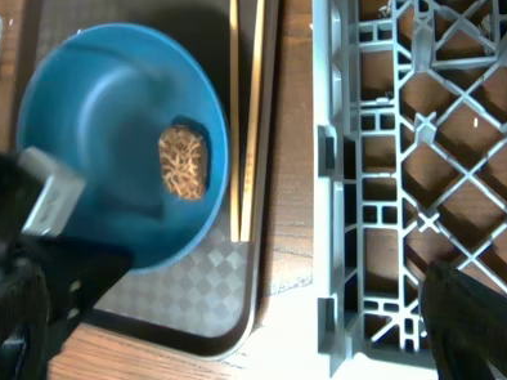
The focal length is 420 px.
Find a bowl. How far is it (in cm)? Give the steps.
Position in the image: (120, 85)
Endpoints: (72, 36), (187, 252)
Span in the image = sqrt((187 - 72)^2 + (252 - 36)^2) = 245 px
Real span: about 20.7 cm
Distance = focal length * real span / span in the image = 420 * 20.7 / 245 = 35.5 cm
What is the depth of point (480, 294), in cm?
7.8
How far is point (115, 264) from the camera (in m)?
0.314
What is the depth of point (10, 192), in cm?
25.3
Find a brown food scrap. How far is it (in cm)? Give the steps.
Position in the image: (183, 150)
Endpoints: (182, 126), (182, 197)
Span in the image = 197 - 126 = 71 px
Real span: about 6.0 cm
Distance = focal length * real span / span in the image = 420 * 6.0 / 71 = 35.5 cm
